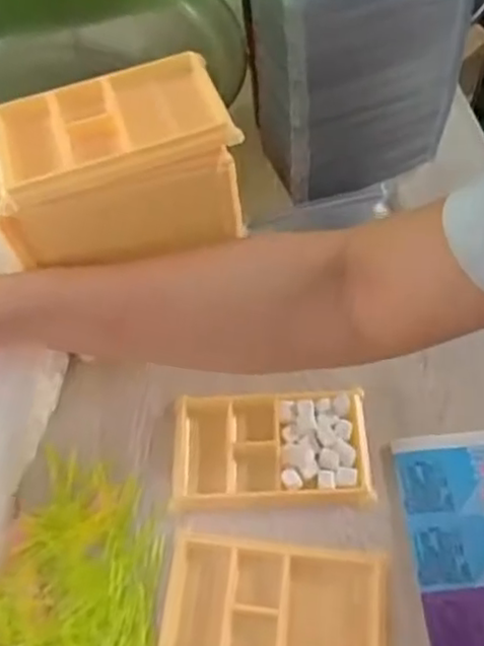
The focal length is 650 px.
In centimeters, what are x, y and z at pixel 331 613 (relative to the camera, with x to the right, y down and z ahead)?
(5.4, 17.0, 43.9)

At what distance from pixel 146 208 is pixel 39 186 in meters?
0.07

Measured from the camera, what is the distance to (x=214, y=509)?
474 millimetres

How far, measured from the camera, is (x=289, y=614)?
0.44 metres

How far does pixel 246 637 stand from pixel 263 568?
0.04 meters

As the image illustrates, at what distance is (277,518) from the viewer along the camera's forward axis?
46.9cm

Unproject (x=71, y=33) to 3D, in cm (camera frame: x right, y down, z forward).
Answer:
(-19.1, -32.1, 67.9)

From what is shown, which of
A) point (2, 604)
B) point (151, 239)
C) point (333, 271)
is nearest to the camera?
point (333, 271)

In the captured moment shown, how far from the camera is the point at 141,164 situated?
1.160 feet

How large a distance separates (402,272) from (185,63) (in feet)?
0.60

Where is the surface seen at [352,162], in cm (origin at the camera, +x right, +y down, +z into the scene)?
(9.3, -13.6, 53.2)

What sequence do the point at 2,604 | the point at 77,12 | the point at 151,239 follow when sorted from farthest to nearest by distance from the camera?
the point at 77,12, the point at 2,604, the point at 151,239

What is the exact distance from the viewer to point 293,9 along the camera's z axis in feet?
1.24

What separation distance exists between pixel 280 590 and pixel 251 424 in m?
0.10

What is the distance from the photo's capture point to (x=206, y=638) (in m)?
0.44

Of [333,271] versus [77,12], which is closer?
[333,271]

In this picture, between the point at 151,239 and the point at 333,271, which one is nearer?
the point at 333,271

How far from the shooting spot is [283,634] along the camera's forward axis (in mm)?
436

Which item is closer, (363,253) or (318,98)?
(363,253)

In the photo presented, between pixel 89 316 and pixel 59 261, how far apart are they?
0.05 metres

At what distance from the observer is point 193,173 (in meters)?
0.37

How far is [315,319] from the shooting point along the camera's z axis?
364 mm

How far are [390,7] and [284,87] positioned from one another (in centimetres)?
9.1
